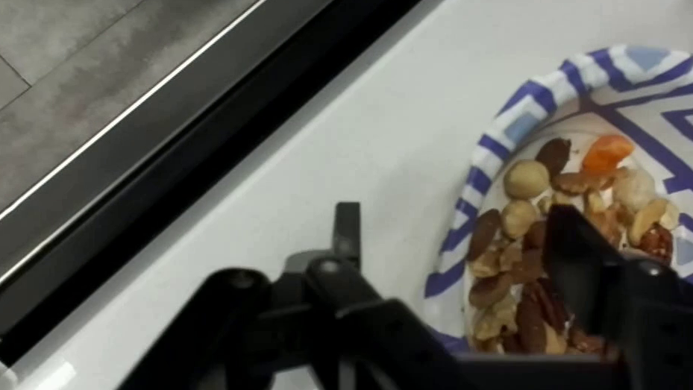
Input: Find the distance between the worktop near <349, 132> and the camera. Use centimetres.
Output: 17.8 cm
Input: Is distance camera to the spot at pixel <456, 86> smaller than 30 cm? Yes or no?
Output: yes
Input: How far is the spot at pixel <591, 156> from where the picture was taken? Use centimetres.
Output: 20.6 cm
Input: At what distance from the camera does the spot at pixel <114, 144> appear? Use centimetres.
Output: 20.3 cm
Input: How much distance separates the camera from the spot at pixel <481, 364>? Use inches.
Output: 3.8 in
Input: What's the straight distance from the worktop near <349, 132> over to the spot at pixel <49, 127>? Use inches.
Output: 35.9 in
